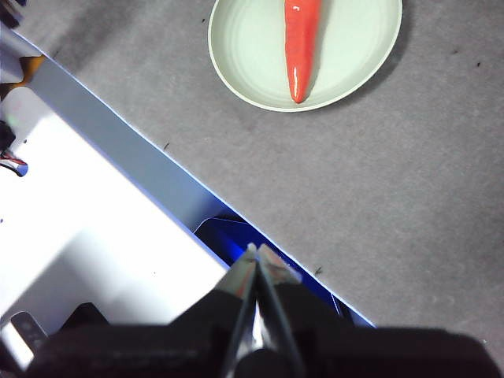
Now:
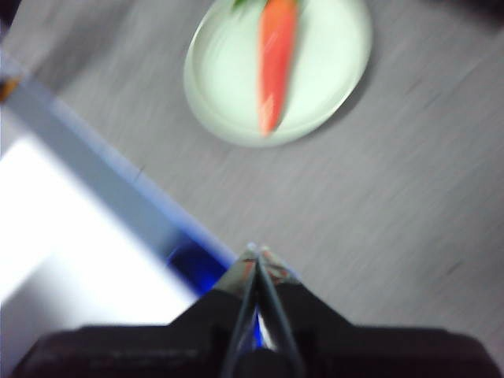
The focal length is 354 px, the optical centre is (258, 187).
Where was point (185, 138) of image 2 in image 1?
[213, 107]
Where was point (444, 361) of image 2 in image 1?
on the gripper
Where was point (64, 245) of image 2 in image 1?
[96, 217]
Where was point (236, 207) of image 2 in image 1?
[267, 180]
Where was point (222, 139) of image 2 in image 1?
[251, 108]
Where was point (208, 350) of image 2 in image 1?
on the gripper
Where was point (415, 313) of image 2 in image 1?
[458, 291]
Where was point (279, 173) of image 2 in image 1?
[312, 144]
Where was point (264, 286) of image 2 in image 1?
on the gripper
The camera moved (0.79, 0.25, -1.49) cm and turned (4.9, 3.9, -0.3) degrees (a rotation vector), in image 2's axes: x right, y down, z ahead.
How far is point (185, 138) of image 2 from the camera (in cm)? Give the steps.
Same point in image 1: (213, 107)
Lens distortion: small
Corrected for the turn = (213, 107) rotated by (-4.9, -3.9, 0.3) degrees = (189, 137)
Shift in x = 189 - 185 = 4 px, too small to triangulate
Estimated depth ~ 41.6 cm
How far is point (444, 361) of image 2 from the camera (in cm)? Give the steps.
Same point in image 1: it moves with the camera, so can't triangulate
Estimated depth ~ 5.4 cm
